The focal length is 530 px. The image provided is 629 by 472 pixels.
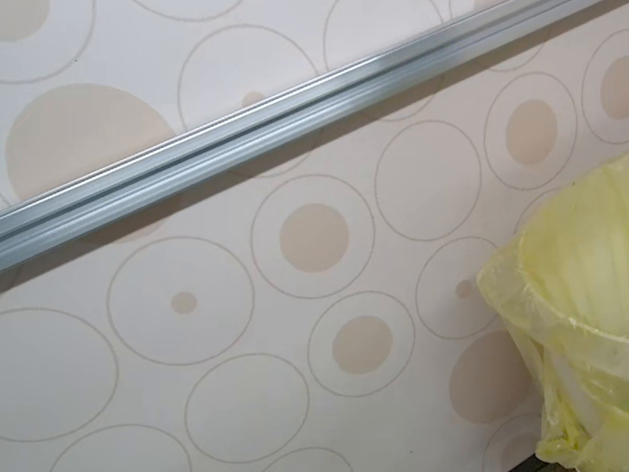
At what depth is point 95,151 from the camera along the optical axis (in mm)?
426

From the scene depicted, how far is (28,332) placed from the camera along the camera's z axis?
1.497 feet

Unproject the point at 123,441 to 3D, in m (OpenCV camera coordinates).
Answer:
(-0.147, 0.160, 0.493)

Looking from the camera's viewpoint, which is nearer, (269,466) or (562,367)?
(562,367)

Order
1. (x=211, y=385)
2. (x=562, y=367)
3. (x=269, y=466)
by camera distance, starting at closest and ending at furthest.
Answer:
(x=562, y=367) → (x=211, y=385) → (x=269, y=466)

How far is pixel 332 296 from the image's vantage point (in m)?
0.489

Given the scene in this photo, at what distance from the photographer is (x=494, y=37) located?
40.8cm

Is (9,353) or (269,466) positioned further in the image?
(269,466)

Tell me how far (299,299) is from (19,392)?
0.209m

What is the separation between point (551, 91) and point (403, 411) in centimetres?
33.3

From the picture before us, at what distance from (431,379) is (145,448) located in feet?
0.848

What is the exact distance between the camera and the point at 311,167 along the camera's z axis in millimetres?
454

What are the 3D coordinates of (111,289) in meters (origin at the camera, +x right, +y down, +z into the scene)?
(-0.143, 0.038, 0.458)

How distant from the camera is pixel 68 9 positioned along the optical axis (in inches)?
15.74

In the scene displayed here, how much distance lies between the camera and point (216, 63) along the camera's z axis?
1.381 ft

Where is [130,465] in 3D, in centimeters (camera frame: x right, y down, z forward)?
(-14.5, 18.1, 50.0)

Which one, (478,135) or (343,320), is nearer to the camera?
(478,135)

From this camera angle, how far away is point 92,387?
476mm

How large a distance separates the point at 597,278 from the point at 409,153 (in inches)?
7.62

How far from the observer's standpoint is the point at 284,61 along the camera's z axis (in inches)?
16.79

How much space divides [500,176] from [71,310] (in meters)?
0.365

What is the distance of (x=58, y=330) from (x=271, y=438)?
19.1 cm

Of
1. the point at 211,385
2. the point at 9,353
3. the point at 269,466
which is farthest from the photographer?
the point at 269,466
